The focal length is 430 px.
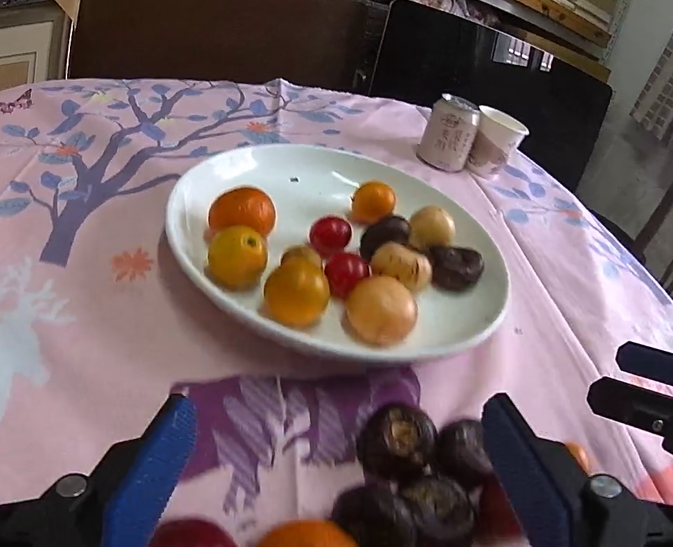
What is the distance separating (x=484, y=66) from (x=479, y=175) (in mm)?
841

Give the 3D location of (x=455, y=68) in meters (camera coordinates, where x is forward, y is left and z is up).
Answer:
(1.137, -0.356, 0.618)

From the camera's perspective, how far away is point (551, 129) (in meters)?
1.338

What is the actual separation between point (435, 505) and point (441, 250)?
7.69 inches

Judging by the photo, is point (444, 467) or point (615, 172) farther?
point (615, 172)

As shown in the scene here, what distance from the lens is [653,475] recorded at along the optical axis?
21.9 centimetres

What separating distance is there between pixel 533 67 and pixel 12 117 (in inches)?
55.39

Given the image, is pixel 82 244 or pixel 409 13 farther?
pixel 409 13

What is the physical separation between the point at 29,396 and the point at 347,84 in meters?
1.200

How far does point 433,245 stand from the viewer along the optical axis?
324 millimetres

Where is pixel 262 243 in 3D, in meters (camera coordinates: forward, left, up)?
(0.248, 0.044, 0.018)

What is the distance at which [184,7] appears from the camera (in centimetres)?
92.3

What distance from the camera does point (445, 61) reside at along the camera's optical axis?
1.119 meters

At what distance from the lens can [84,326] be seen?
215 mm

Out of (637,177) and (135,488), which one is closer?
(135,488)

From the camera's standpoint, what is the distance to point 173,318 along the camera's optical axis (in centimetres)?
23.9

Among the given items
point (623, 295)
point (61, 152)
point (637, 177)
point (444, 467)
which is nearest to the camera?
point (444, 467)

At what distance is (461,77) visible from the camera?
115.9 cm

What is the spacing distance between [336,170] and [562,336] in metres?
0.255

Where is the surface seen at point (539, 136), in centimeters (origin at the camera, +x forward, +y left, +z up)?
(134.5, -72.4, 49.7)

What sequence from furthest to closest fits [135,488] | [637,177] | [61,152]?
[637,177] > [61,152] > [135,488]

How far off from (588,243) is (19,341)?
1.809 feet

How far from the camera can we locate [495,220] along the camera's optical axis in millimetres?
448
